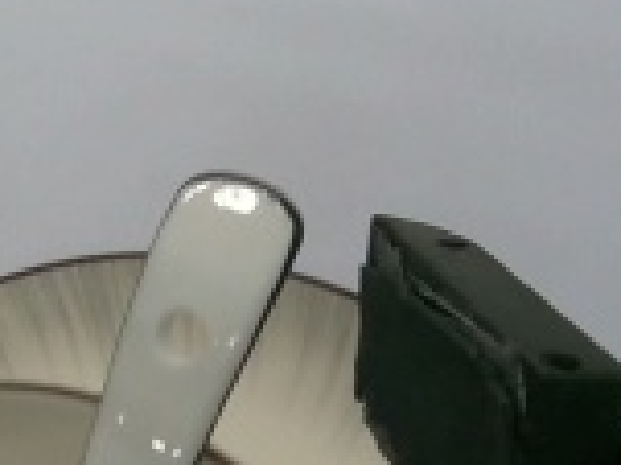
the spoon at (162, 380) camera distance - 11.0 cm.
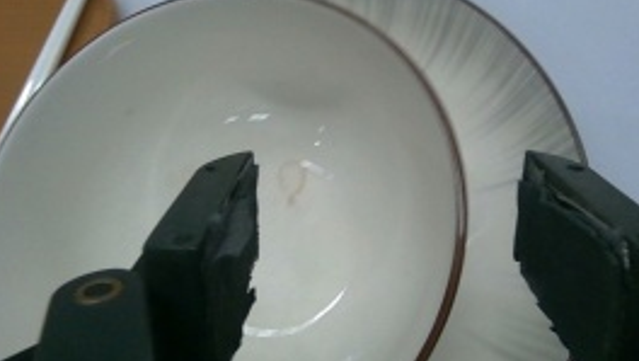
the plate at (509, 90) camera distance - 16.4 cm.
